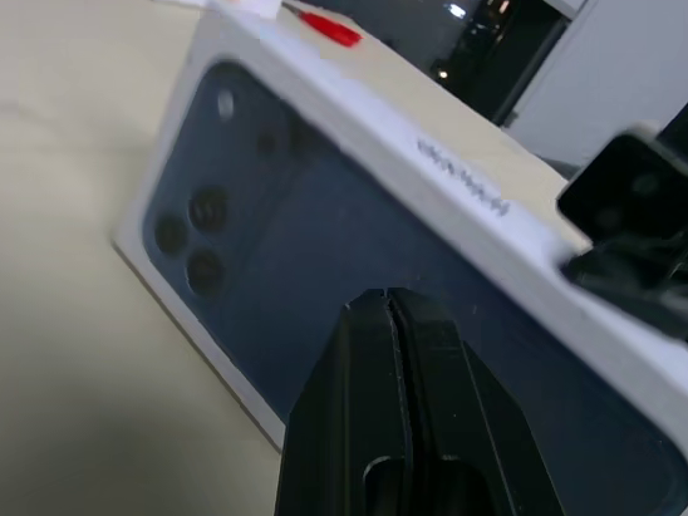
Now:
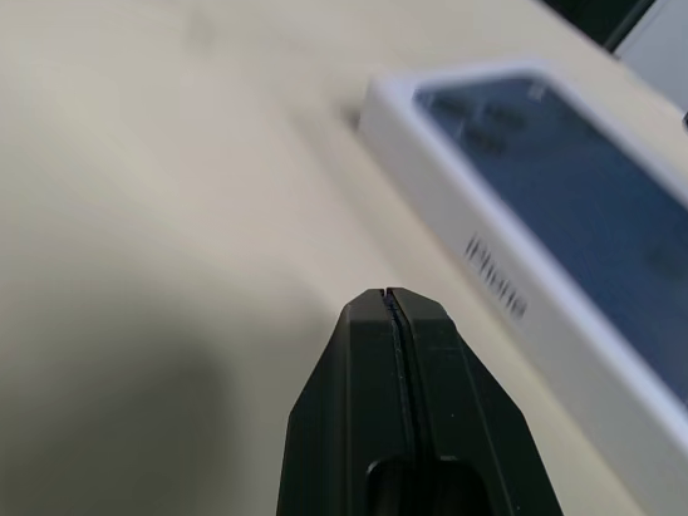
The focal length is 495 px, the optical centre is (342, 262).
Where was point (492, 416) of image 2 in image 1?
on the gripper
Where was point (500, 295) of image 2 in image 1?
hidden
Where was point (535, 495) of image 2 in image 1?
on the gripper
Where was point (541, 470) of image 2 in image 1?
on the gripper
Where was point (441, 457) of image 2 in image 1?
on the gripper
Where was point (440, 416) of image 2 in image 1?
on the gripper
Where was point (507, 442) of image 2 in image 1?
on the gripper
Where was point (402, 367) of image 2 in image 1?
on the gripper
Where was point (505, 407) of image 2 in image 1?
on the gripper
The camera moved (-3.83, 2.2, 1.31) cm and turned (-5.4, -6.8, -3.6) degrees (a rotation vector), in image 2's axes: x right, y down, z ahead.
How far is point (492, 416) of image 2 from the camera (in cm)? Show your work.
Match in image 1: it moves with the camera, so can't triangulate
Estimated depth ≈ 6.3 cm
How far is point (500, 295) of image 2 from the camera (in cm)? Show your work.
Match in image 1: hidden, so can't triangulate
Estimated depth ≈ 15.3 cm
